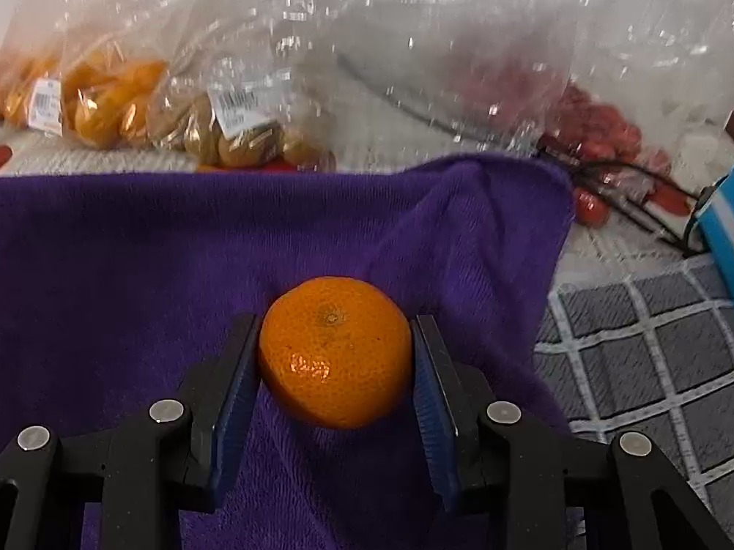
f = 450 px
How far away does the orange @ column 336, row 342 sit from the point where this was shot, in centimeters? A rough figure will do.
approximately 10 centimeters

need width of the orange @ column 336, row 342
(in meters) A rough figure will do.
approximately 0.04 meters

